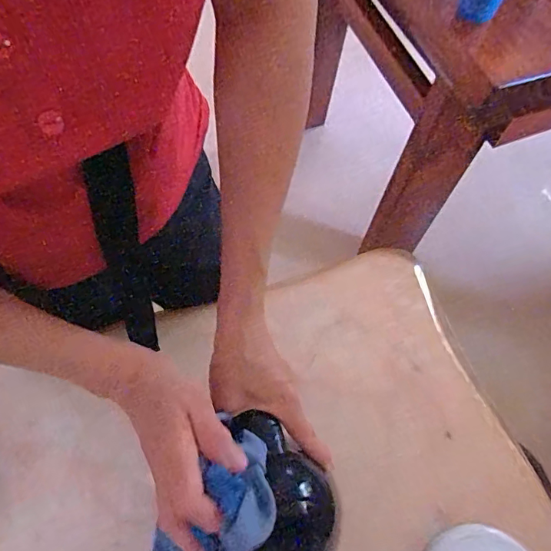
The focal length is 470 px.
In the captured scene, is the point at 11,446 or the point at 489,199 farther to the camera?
the point at 489,199

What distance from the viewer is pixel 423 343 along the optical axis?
646mm

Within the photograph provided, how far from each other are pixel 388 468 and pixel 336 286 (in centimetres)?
25.6

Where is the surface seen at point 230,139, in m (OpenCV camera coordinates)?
(-0.032, -0.094, 0.345)

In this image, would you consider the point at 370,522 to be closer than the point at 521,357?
Yes

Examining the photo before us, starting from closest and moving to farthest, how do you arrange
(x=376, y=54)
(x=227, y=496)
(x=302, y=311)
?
(x=227, y=496)
(x=302, y=311)
(x=376, y=54)

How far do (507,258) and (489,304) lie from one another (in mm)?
196

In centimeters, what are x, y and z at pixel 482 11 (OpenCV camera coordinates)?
(28.9, -36.5, 72.9)

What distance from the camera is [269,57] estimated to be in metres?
0.319

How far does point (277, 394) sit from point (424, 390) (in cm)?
32.3

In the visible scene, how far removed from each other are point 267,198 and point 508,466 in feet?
1.475

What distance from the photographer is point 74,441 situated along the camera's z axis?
55.7 centimetres

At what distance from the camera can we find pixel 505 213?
2.100 metres

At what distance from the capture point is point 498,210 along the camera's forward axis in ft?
6.926

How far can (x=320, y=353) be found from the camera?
2.080ft

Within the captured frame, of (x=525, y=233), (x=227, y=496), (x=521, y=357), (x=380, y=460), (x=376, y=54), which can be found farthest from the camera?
(x=525, y=233)

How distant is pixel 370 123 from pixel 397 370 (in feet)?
2.112

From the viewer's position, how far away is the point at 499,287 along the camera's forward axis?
77.55 inches

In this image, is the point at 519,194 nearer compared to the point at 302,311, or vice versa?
the point at 302,311

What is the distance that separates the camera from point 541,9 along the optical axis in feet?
2.697

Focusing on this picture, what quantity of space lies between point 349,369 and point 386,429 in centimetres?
9.1

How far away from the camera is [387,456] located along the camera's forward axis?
572 mm

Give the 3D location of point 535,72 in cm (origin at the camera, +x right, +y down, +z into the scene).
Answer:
(41.4, -31.8, 82.4)
